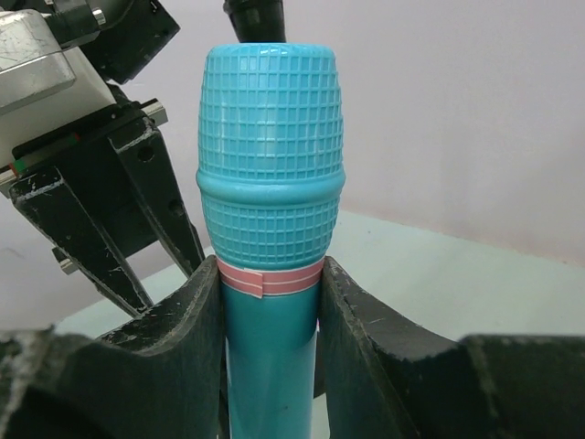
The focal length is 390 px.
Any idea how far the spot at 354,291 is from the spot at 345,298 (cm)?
0.8 centimeters.
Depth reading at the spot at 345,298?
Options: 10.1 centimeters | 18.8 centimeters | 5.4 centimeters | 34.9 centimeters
10.1 centimeters
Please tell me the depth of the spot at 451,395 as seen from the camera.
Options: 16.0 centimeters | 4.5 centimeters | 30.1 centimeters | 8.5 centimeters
4.5 centimeters
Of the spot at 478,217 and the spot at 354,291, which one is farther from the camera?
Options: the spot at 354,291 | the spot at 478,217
the spot at 478,217
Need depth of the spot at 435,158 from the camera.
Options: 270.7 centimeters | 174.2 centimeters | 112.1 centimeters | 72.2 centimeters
72.2 centimeters
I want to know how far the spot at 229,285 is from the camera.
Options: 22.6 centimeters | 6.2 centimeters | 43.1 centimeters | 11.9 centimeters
11.9 centimeters
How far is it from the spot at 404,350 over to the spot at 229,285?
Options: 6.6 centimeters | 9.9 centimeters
6.6 centimeters
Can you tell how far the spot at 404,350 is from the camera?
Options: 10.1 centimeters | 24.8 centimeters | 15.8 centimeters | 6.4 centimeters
6.4 centimeters
